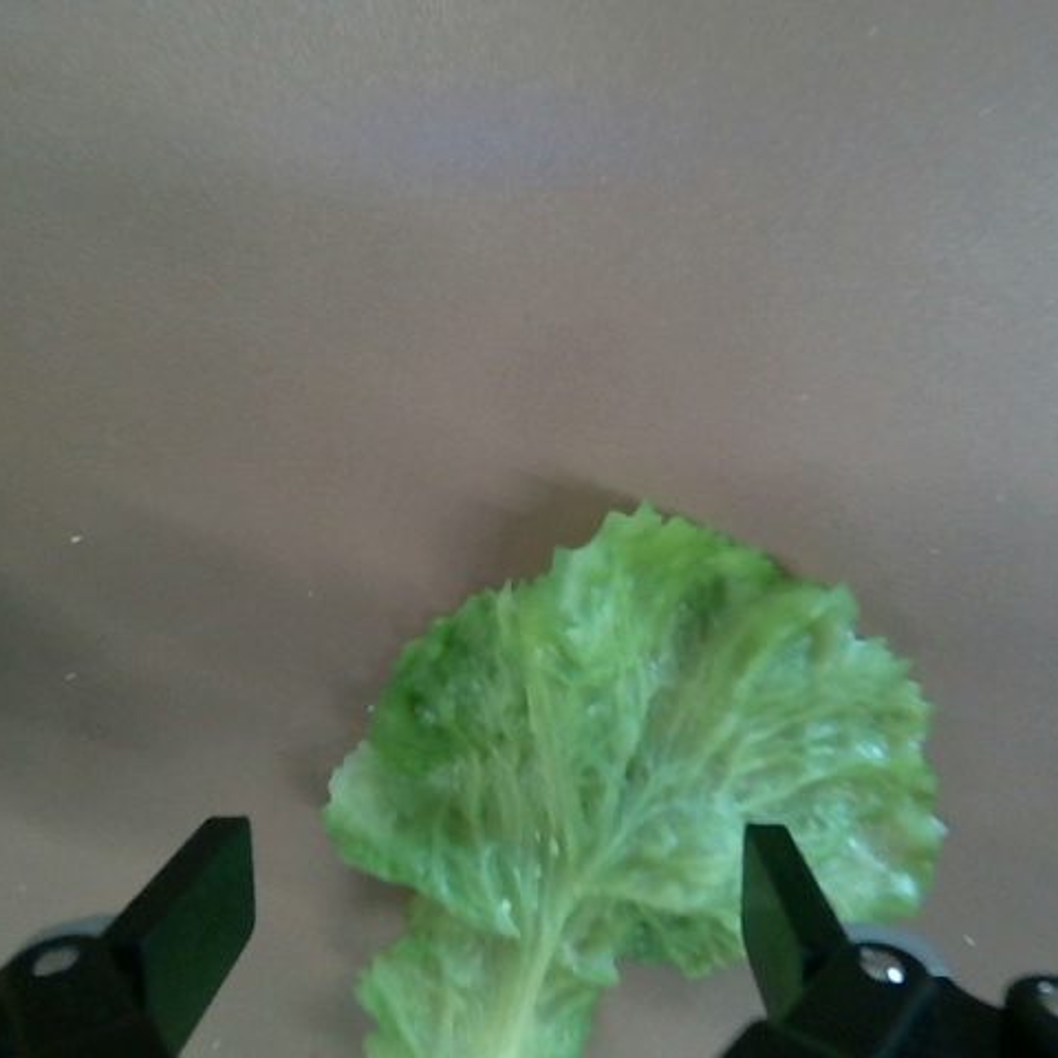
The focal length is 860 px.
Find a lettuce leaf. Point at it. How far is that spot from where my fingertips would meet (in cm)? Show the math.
Where the fingertips would meet: pixel (504, 843), depth ≈ 16.4 cm
Lettuce leaf: pixel (563, 770), depth ≈ 17.7 cm
Forward = object depth - fingertip depth = 17.7 - 16.4 = 1.3 cm
Right of the fingertips ≈ 1.1 cm
Down from the fingertips ≈ -1.1 cm
Straight-line distance = √(forward² + right² + down²) = √(1.3² + 1.1² + (-1.1)²) = 2.0 cm
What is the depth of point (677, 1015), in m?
0.208
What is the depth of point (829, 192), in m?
0.151
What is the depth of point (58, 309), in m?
0.162
